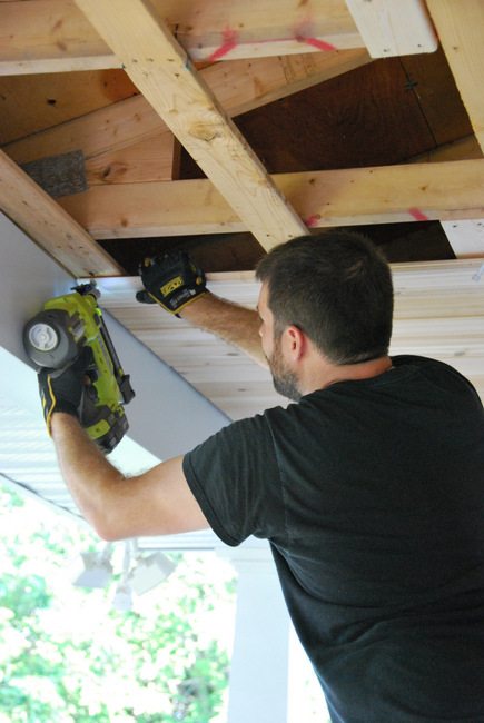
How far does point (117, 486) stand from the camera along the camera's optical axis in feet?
6.75

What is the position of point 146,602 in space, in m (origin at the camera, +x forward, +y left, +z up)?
(14.03, 1.33, -3.36)

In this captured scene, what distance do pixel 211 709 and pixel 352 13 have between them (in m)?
13.3

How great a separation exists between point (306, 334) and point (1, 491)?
12541 mm

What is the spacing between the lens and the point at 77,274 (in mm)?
3145

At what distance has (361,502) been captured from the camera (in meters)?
1.85

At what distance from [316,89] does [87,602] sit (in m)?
11.7

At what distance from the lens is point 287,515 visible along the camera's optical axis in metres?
1.86

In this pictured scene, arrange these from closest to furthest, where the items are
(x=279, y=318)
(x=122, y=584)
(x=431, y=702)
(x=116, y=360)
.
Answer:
(x=431, y=702)
(x=279, y=318)
(x=116, y=360)
(x=122, y=584)

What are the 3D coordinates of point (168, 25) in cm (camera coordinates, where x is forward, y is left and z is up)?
(212, 16, 71)

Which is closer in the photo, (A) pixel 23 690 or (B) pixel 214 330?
(B) pixel 214 330

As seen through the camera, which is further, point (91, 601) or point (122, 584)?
point (91, 601)

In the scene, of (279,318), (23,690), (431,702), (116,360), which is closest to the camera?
(431,702)

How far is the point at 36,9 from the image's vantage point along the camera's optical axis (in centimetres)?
225

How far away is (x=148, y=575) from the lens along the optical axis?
14.9ft

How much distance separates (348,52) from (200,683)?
41.5 ft

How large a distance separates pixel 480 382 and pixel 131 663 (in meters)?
10.6

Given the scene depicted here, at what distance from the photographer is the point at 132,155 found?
2.86 meters

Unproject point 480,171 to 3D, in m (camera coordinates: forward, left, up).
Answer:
(2.62, -0.62, 0.49)

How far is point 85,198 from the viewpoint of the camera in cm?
290

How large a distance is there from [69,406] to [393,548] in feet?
3.22

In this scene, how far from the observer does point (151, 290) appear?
2.88 m

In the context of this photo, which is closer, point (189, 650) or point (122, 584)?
point (122, 584)
